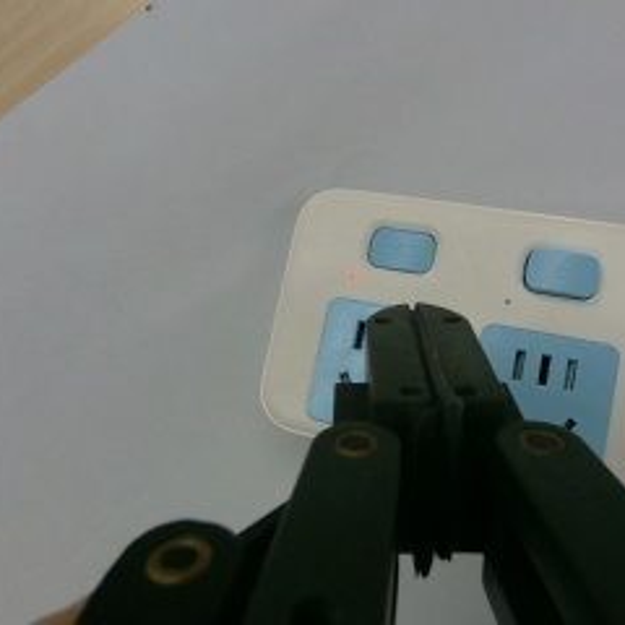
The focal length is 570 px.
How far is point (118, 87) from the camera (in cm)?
22.0
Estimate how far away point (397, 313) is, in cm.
12.4
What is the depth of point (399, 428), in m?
0.080
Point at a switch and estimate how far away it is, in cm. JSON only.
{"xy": [399, 248], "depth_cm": 15.5}
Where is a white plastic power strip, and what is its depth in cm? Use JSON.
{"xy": [597, 378], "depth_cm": 13.9}
